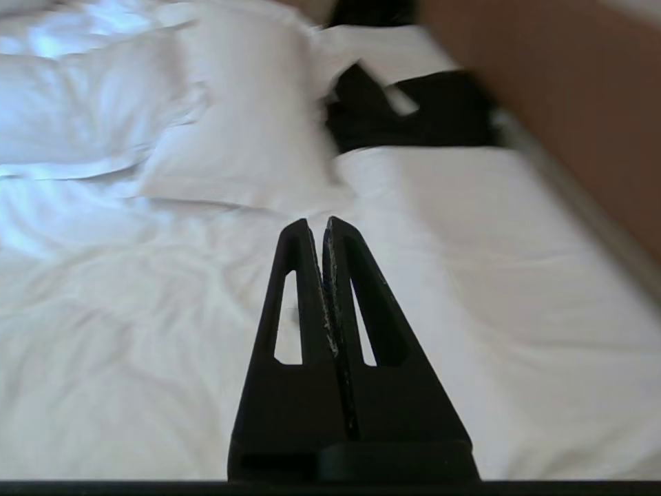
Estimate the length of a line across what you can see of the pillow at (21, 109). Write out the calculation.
Actual span ≈ 29.6 cm
Endpoints: (16, 55), (29, 177)
Span in pixels = sqrt((29 - 16)^2 + (177 - 55)^2) = 123 px
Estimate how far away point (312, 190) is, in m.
1.01
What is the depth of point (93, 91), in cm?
101.3
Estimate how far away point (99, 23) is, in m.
1.41
